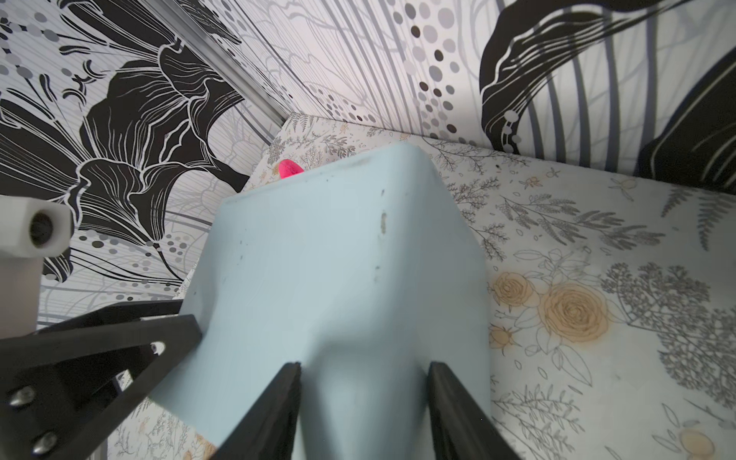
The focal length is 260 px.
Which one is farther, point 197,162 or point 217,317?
point 197,162

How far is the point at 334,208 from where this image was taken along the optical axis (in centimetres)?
12.3

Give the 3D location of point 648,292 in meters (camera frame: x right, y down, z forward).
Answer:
(0.191, 0.039, 0.173)

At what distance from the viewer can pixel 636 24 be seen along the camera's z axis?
14.1 cm

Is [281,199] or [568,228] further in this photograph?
[568,228]

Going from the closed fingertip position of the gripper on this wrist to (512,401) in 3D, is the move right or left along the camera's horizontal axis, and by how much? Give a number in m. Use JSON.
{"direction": "right", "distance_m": 0.109}

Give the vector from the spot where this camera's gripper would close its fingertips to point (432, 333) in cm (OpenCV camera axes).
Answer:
(2.7, -1.1, 1.0)

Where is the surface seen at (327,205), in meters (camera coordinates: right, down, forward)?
(-0.018, -0.011, 0.127)

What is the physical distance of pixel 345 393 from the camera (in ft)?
0.277

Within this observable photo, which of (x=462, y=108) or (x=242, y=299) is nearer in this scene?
(x=242, y=299)

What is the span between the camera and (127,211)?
1.725ft

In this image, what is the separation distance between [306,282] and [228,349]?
56 millimetres

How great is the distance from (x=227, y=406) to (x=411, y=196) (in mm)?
118

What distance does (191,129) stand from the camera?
1.803ft

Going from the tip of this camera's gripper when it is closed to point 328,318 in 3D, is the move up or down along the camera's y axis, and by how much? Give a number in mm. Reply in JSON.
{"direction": "up", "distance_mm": 18}

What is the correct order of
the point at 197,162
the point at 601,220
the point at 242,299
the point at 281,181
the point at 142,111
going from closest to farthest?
the point at 242,299 < the point at 281,181 < the point at 601,220 < the point at 142,111 < the point at 197,162

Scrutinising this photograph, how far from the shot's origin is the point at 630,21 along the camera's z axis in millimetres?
141

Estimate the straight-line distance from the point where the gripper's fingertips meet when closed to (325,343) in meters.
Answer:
0.019

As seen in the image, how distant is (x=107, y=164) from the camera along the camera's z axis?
1.587 ft

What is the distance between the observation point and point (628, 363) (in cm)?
16.6

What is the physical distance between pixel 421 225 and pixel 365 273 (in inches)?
1.23

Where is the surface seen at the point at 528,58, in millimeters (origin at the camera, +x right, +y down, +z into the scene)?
(120, -118, 189)

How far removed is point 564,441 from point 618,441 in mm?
28

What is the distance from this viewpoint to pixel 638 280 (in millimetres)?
178

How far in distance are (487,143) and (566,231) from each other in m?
0.120

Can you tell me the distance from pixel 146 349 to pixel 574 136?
0.377 meters

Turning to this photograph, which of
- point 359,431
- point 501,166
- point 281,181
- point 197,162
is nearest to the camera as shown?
point 359,431
